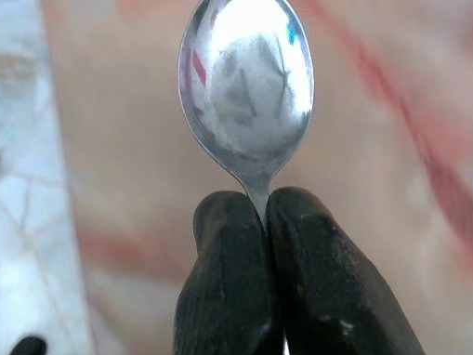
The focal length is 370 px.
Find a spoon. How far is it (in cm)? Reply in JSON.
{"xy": [245, 85], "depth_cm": 10.5}
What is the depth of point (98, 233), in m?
0.135
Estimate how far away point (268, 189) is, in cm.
10.9
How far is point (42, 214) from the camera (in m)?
0.833
